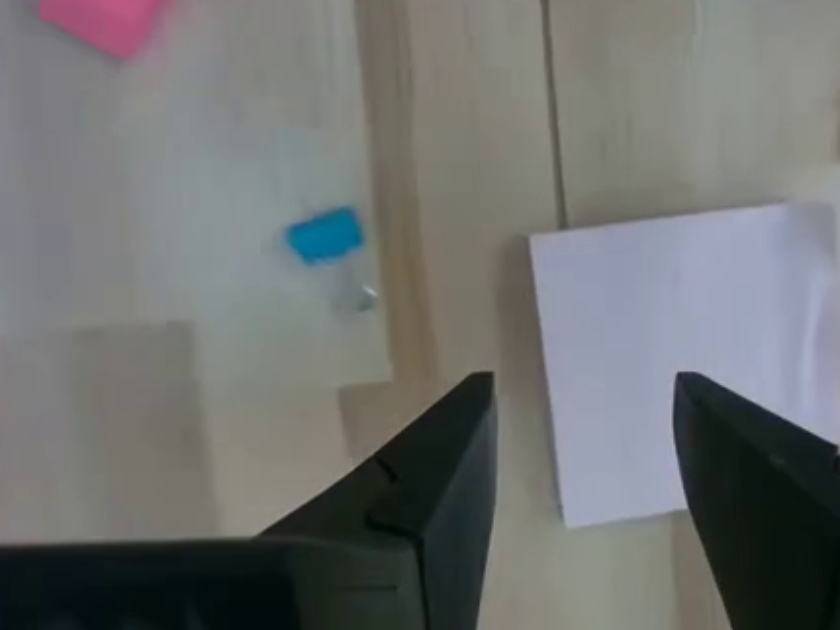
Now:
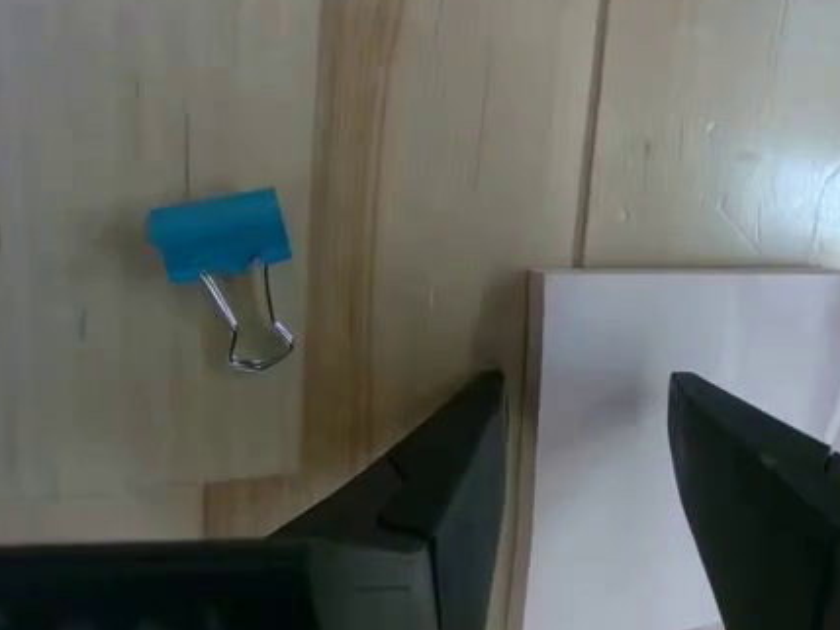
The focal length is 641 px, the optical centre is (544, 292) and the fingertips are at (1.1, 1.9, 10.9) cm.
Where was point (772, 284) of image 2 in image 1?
[721, 221]
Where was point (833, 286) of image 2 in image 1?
[778, 215]
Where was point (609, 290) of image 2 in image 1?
[586, 245]
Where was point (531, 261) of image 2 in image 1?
[527, 224]
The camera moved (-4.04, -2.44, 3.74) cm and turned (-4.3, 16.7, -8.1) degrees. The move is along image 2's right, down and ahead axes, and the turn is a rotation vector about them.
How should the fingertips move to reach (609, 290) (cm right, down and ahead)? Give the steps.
In image 1: (586, 245)
Lens distortion: small
With the camera's turn undone = (586, 245) rotated by (4.3, -16.7, 8.1) degrees = (407, 188)
Shift in x = 407 − 609 = -202 px
Pixels from centre = 407 − 544 = -137 px
Depth = (focal length × move right − pixels from centre × move ahead) ÷ shift = (641 × (-4.04) − (-137) × 3.74) ÷ (-202) = (-2589.64 − (-512.38)) ÷ (-202) = -2077.26 ÷ (-202) = 10.3 cm
Right of the camera = (x − centre x) × depth ÷ focal length = (609 − 544) × 10.3 ÷ 641 = 1.0 cm
Down from the camera = (y − centre y) × depth ÷ focal length = (290 − 292) × 10.3 ÷ 641 = 0.0 cm
From the fingertips = (right, down, depth) − fingertips = (1.0, 0.0, 10.3) − (1.1, 1.9, 10.9) = (-0.1, -1.9, -0.6) cm
Would closing now pinch that exact spot? no
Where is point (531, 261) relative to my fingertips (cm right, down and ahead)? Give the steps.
In image 1: (527, 224)
Lens distortion: small
With the camera's turn undone = (527, 224) rotated by (4.3, -16.7, 8.1) degrees = (347, 154)
Shift in x = 347 − 531 = -184 px
Pixels from centre = 347 − 544 = -197 px
Depth = (focal length × move right − pixels from centre × move ahead) ÷ shift = (641 × (-4.04) − (-197) × 3.74) ÷ (-184) = (-2589.64 − (-736.78)) ÷ (-184) = -1852.86 ÷ (-184) = 10.1 cm
Right of the camera = (x − centre x) × depth ÷ focal length = (531 − 544) × 10.1 ÷ 641 = -0.2 cm
Down from the camera = (y − centre y) × depth ÷ focal length = (261 − 292) × 10.1 ÷ 641 = -0.5 cm
From the fingertips = (right, down, depth) − fingertips = (-0.2, -0.5, 10.1) − (1.1, 1.9, 10.9) = (-1.3, -2.4, -0.8) cm
Would closing now pinch that exact spot? no
